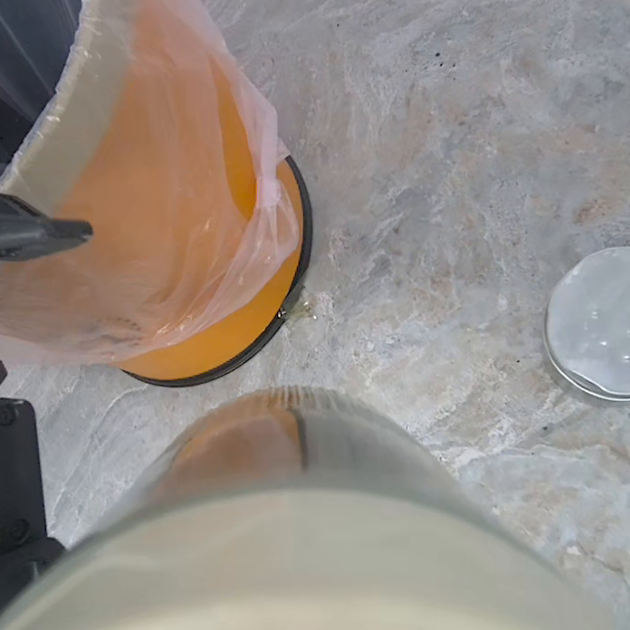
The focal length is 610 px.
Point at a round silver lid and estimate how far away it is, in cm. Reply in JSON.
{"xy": [625, 320], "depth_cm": 35.2}
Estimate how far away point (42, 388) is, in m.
0.576
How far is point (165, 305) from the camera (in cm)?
38.8
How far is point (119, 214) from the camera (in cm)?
31.5
